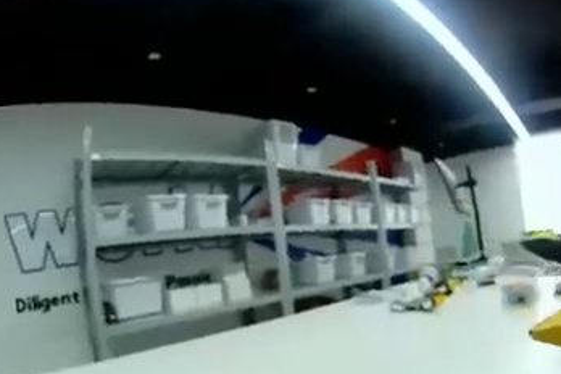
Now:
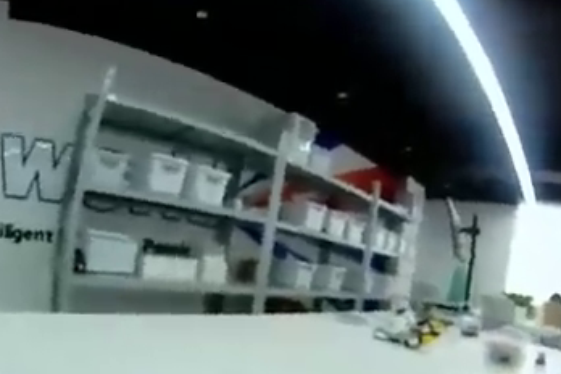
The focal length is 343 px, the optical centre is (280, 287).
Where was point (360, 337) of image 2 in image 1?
[375, 314]
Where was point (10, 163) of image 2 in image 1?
[19, 240]
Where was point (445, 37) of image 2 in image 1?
[389, 5]
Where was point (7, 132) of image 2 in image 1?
[9, 213]
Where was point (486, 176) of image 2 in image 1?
[473, 125]
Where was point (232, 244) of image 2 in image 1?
[250, 258]
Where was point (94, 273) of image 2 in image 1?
[126, 320]
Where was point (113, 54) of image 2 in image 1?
[87, 114]
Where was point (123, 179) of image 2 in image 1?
[128, 227]
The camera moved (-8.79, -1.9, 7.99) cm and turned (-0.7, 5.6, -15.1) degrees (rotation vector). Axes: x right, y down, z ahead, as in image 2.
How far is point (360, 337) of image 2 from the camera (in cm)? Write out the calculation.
Match in image 1: (375, 314)
Lens distortion: small
Corrected for the turn = (375, 314) rotated by (0.7, -5.6, 15.1) degrees = (331, 328)
Disparity in x = 331 - 360 = -29 px
Pixels from centre = 331 - 280 = 51 px
Depth = (focal length * move right - pixels from centre * move ahead) / disparity = (343 * (-8.79) - 51 * 7.99) / (-29) = (-3014.97 - 407.49) / (-29) = -3422.46 / (-29) = 118.0 cm
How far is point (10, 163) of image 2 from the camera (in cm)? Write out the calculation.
Match in image 1: (19, 240)
Lens distortion: too large to triangulate
Depth by eye ~ 201.9 cm
